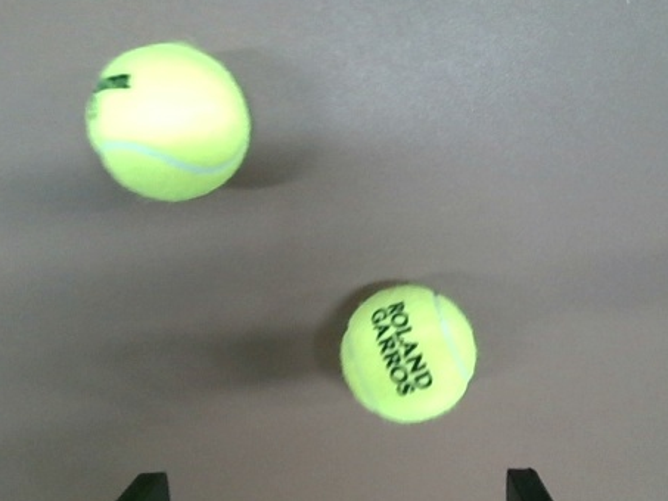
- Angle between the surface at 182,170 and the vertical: 57 deg
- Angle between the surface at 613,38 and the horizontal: 0 deg
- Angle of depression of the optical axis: 77 deg
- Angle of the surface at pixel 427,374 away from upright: 78 deg
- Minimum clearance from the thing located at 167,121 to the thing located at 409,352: 87 mm
